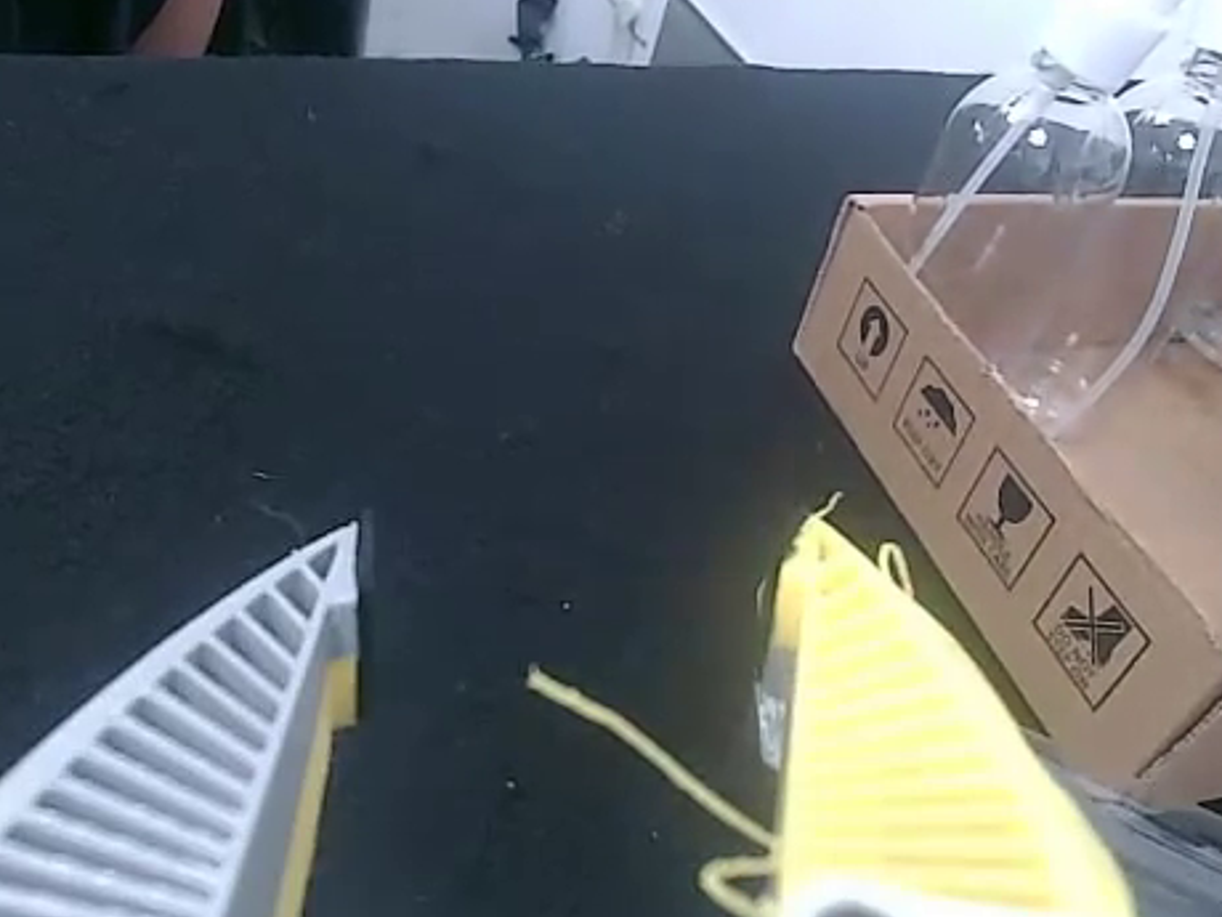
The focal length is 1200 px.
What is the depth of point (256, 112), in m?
0.44
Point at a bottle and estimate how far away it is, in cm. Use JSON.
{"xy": [1037, 128], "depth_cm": 29.3}
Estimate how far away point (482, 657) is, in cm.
26.3
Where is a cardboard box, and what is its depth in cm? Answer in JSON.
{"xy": [1143, 564], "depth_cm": 22.9}
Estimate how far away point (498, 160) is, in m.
0.44
